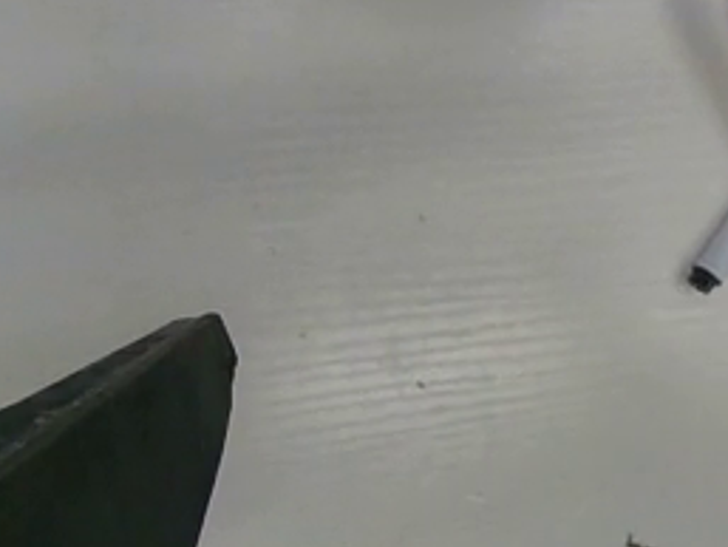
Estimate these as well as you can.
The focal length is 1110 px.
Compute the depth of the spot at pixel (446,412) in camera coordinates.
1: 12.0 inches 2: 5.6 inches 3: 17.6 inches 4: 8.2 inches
1

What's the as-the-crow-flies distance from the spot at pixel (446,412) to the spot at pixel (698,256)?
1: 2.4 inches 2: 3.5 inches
2

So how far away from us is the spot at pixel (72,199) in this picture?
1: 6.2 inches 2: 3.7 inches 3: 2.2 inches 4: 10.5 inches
4

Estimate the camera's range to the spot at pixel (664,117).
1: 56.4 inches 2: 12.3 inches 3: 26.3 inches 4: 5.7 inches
2

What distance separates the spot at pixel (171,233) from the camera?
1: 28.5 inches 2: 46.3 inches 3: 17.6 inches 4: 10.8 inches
4

